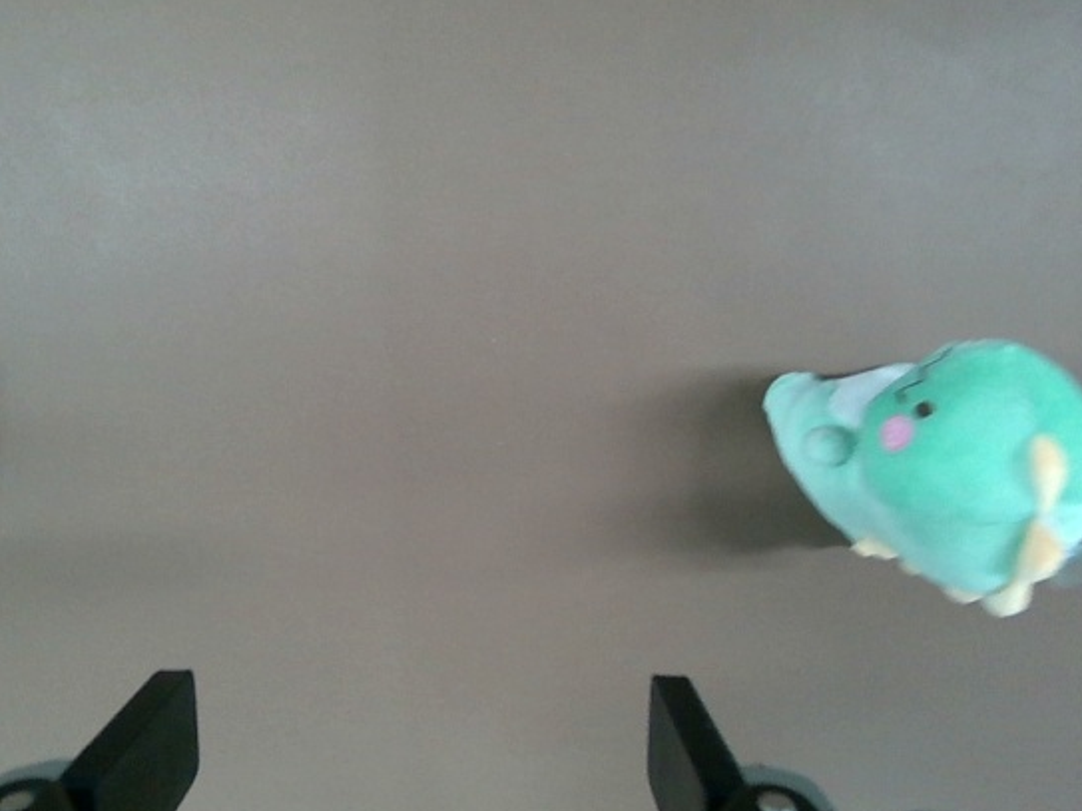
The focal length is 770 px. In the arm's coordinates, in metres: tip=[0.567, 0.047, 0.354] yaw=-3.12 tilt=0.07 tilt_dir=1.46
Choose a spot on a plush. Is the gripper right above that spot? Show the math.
Plush: pixel (957, 465)
Spot straight below the gripper: (464, 404)
Gap right in the picture ≈ 0.230 m
Gap up in the picture ≈ -0.001 m
Picture right, in the arm's axes = (cos(yaw), sin(yaw)) = (cos(-3.12), sin(-3.12)) = (-1.000, -0.022)
Picture up, in the arm's axes = (-sin(yaw), cos(yaw)) = (0.022, -1.000)
Move = gap right × picture right + gap up × picture up = 0.230 × (-1.000, -0.022) + (-0.001) × (0.022, -1.000) = (-0.230, -0.004) m
Goal = tip + move = (0.567, 0.047) + (-0.230, -0.004) = (0.337, 0.043) m
Length of the move = √((-0.230)² + (-0.004)²) = 0.230 m
Lined up (within 0.02 m)? 0.230 ≥ 0.02, so no
